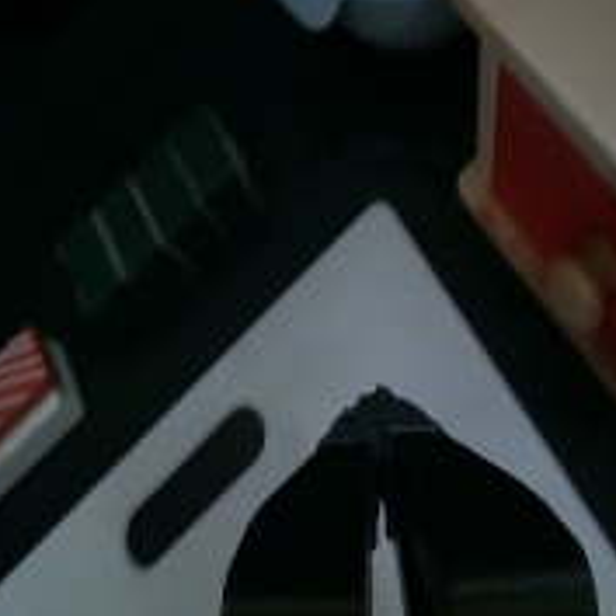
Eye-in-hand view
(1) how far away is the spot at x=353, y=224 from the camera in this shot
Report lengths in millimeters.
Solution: About 296 millimeters from the camera.
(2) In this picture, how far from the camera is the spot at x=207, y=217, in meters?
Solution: It's about 0.285 meters away.
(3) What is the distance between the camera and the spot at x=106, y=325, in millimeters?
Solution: Approximately 293 millimeters.
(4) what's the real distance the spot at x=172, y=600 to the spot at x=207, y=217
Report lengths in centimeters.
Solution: Around 14.6 centimeters, point to point.
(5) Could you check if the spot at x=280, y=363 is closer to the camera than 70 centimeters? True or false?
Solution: true
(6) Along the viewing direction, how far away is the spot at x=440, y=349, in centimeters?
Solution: 26.5 centimeters from the camera.
